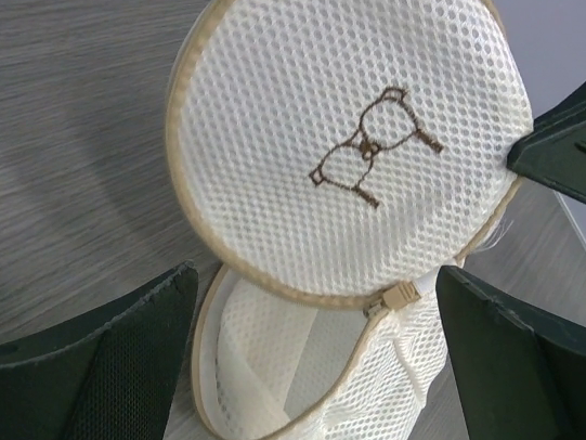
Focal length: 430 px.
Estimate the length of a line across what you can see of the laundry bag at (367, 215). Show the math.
Physical size ≈ 14.6 cm
Edges: (186, 215), (499, 215)
Apparent size = 499 − 186 = 313 px
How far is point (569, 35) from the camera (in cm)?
56.7
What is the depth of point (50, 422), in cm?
6.7
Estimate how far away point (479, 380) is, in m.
0.110
